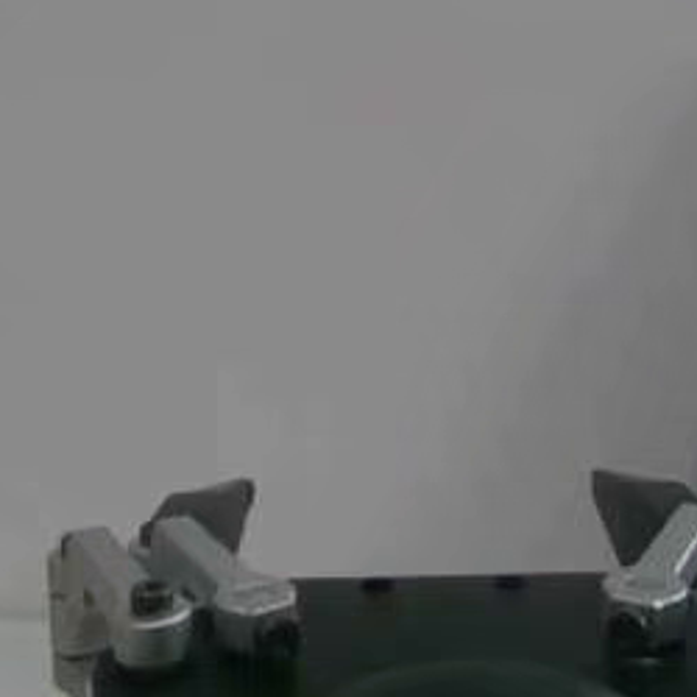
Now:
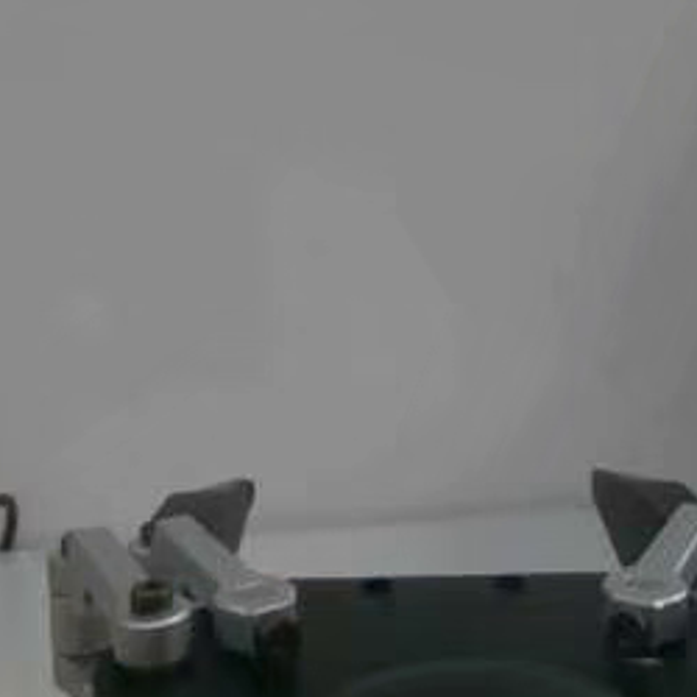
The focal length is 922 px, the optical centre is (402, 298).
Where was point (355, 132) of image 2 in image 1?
[263, 207]
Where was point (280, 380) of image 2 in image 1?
[146, 453]
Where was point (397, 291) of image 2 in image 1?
[284, 375]
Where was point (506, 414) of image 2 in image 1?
[381, 520]
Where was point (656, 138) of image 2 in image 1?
[564, 258]
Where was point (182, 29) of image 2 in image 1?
[102, 78]
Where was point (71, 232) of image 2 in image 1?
out of view
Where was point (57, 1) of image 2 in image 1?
out of view
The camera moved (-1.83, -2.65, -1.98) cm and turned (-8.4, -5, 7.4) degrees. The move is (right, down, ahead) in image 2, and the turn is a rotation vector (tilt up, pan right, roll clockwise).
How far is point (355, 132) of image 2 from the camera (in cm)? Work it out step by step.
In image 1: (263, 207)
Lens distortion: small
Corrected for the turn = (263, 207) rotated by (8.4, 5, -7.4) degrees = (322, 83)
Disparity in y = 83 - 132 = -49 px
Pixels from centre = 83 - 298 = -215 px
Depth = (focal length * move down - pixels from centre * move ahead) / disparity = (922 * (-2.65) - (-215) * (-1.98)) / (-49) = (-2443.3 - 425.7) / (-49) = -2869 / (-49) = 58.6 cm
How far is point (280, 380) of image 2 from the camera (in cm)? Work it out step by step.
In image 1: (146, 453)
Lens distortion: small
Corrected for the turn = (146, 453) rotated by (8.4, 5, -7.4) degrees = (247, 340)
Disparity in y = 340 - 380 = -40 px
Pixels from centre = 340 - 298 = 42 px
Depth = (focal length * move down - pixels from centre * move ahead) / disparity = (922 * (-2.65) - 42 * (-1.98)) / (-40) = (-2443.3 - (-83.16)) / (-40) = -2360.14 / (-40) = 59.0 cm
